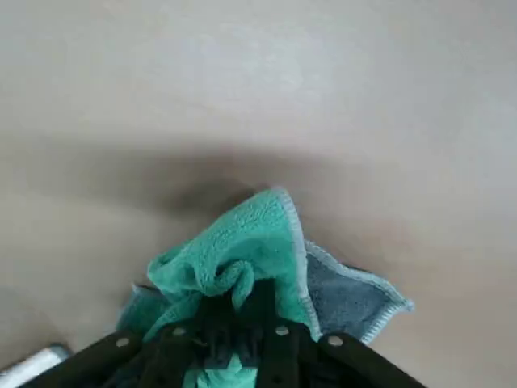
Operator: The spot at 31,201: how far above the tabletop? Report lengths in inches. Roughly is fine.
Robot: 0
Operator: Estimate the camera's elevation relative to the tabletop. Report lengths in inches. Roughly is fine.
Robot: 6
